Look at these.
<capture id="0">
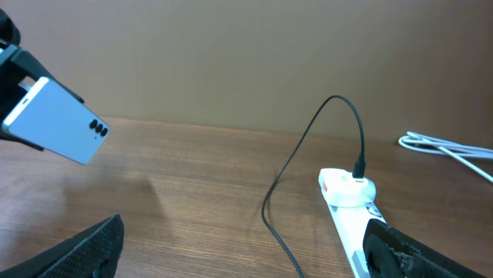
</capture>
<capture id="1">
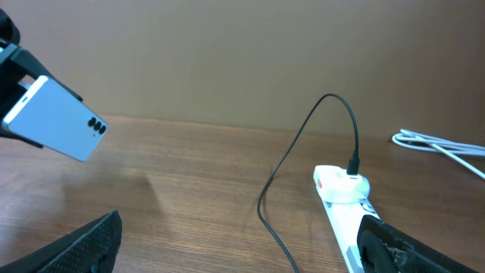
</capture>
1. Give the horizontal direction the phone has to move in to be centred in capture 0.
right
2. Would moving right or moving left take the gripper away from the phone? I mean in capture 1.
right
